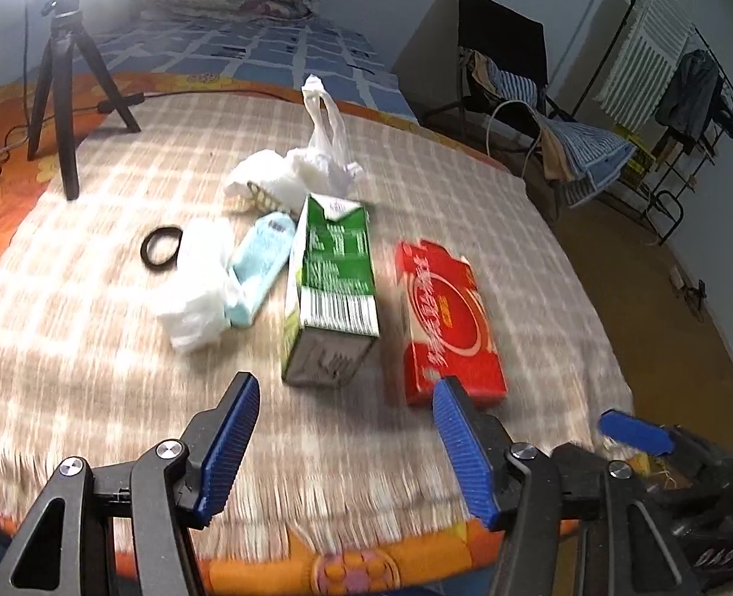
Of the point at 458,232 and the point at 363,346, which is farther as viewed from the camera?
the point at 458,232

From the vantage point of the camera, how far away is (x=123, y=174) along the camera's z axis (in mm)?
269

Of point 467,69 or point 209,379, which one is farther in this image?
point 467,69

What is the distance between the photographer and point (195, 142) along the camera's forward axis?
332mm

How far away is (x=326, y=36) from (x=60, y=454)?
56.62 inches

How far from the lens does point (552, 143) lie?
0.888 metres

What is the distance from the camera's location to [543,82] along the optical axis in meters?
1.316

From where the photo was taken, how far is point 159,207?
26.2 centimetres

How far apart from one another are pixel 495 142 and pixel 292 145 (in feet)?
5.651

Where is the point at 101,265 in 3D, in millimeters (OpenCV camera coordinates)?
(-196, -24, 208)

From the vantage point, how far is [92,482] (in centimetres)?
5.8

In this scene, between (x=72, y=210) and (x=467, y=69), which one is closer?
(x=72, y=210)

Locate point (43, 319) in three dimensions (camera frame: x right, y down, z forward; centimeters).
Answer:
(-22.0, 1.6, 16.6)

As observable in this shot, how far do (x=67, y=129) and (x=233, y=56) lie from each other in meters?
0.620

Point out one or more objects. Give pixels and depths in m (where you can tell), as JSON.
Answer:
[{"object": "crumpled white wrapper", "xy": [197, 296], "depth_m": 0.188}, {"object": "black tripod", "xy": [68, 95], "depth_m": 0.188}, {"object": "checked blanket", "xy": [74, 330], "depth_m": 0.173}, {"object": "pale blue packet", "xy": [260, 267], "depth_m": 0.250}, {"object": "black ring", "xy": [161, 247]}, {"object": "knotted white plastic bag", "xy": [311, 170], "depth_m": 0.270}]

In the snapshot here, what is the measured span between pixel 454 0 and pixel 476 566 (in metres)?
2.042

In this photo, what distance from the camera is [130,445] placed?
15.4 cm

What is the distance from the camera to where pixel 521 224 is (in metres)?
0.481
